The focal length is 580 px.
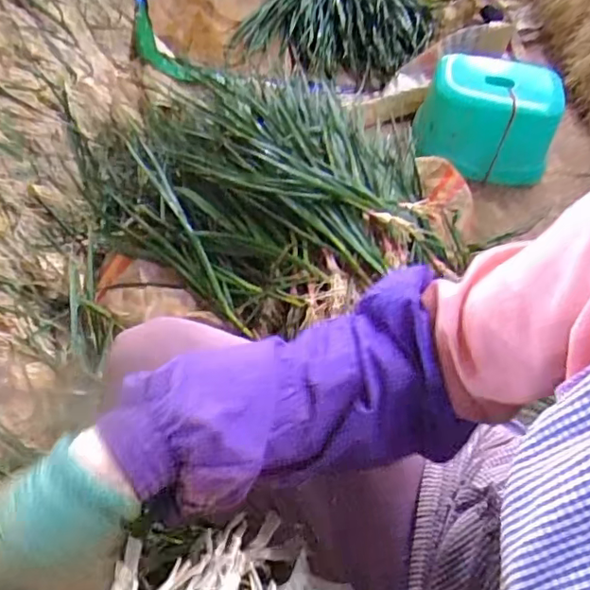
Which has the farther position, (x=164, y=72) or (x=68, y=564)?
(x=164, y=72)

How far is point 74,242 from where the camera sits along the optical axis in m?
0.854

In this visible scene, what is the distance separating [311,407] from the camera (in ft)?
1.130

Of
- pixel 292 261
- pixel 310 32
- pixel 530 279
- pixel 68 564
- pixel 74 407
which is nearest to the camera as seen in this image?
pixel 68 564

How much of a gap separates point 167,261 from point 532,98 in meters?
0.813

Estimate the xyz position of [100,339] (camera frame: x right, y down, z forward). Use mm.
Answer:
(-259, 60, 773)

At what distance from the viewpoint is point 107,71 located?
1.173 metres

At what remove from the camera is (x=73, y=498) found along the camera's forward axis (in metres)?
0.273

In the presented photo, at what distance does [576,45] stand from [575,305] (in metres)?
1.451

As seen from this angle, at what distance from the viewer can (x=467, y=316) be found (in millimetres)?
337

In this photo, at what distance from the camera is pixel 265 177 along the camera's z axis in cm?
74.4

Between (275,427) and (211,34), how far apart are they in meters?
1.349

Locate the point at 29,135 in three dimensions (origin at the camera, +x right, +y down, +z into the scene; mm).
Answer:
(-402, -241, 878)

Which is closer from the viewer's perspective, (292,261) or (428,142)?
(292,261)

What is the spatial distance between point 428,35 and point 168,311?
1.068 meters

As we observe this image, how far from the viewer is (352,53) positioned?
1499 mm

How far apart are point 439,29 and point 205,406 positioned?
1.384 metres

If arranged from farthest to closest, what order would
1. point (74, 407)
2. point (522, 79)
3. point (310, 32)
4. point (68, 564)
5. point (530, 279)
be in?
point (310, 32), point (522, 79), point (74, 407), point (530, 279), point (68, 564)

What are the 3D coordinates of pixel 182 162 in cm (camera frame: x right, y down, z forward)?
(-15.9, -18.7, 81.6)

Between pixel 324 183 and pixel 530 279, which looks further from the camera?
pixel 324 183

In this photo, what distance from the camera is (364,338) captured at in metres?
0.365

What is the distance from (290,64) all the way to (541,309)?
1305 mm

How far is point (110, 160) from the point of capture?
111.3 cm
